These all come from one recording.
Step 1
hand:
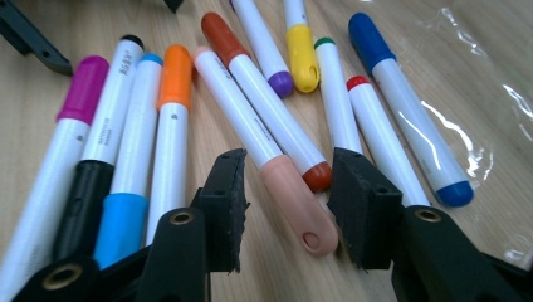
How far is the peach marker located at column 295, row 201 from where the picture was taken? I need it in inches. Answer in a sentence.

It's about 4.6 in away.

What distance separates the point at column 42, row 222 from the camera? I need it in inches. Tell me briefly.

Depth: 4.4 in.

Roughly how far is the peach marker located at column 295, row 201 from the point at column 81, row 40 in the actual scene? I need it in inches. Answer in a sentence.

It's about 7.0 in.

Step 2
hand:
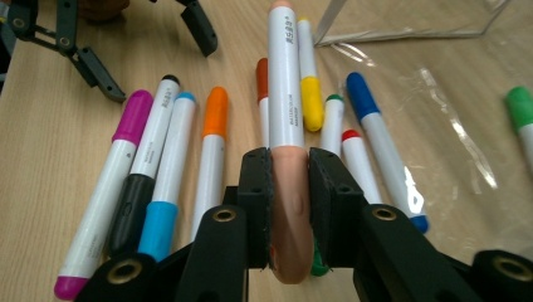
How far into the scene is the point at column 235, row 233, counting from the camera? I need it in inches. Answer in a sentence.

That's 2.5 in.

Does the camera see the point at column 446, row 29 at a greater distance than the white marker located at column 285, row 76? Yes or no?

Yes

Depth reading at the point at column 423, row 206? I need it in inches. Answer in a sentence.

The camera is 7.3 in from the point at column 423, row 206.

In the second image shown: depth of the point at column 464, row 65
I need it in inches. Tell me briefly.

Roughly 10.7 in from the viewpoint.

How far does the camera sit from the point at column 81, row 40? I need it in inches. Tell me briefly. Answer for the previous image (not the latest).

Looks like 7.1 in.

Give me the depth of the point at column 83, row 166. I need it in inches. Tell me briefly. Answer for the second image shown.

Looks like 7.0 in.

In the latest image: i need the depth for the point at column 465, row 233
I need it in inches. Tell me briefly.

Around 7.0 in.

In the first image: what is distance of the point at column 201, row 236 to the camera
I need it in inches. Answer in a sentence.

That's 2.4 in.

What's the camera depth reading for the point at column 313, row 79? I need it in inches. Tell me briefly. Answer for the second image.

8.6 in.

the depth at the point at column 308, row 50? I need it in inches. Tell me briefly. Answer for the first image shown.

Somewhere near 6.5 in.

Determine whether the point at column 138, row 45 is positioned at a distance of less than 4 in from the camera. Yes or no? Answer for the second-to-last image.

No

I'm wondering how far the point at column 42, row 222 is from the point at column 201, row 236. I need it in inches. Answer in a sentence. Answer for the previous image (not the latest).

They're about 3.6 in apart.

